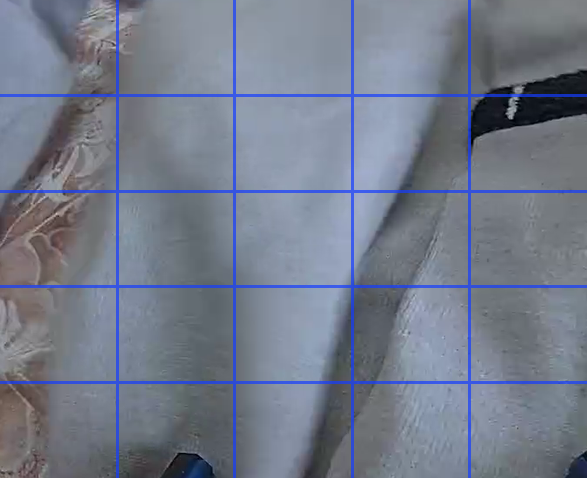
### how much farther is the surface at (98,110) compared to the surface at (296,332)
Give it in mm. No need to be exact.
196 millimetres farther.

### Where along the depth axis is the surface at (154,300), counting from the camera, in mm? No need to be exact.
Roughly 133 millimetres from the viewpoint.

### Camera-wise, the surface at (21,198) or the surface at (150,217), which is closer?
That's the surface at (150,217).

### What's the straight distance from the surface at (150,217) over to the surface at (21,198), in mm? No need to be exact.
That's roughly 190 millimetres.

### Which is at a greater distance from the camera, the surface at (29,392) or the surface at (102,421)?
I think the surface at (29,392).

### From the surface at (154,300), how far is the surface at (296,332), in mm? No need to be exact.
Close to 38 millimetres.

